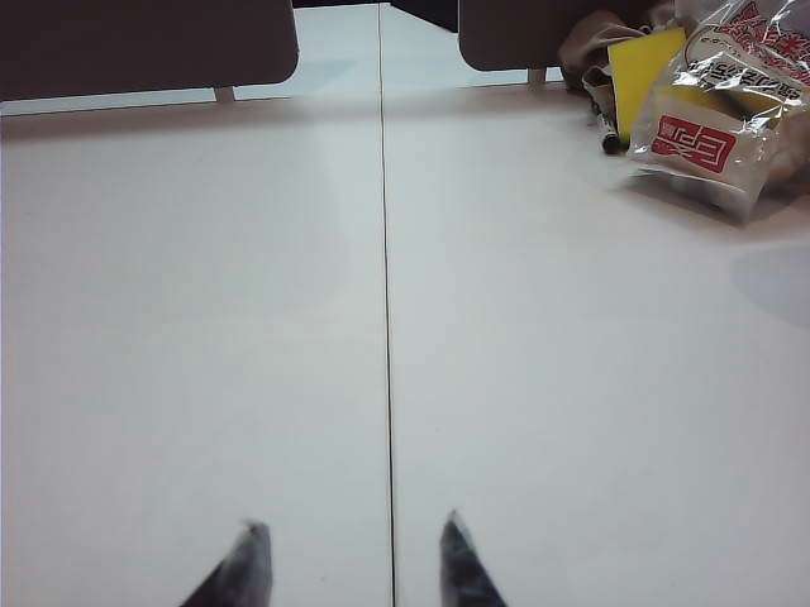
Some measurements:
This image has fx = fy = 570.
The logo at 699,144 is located 0.42 meters from the end effector's fingertips.
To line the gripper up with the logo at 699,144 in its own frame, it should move 0.21 meters to the right and 0.04 meters down.
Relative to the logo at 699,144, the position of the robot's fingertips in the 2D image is lower.
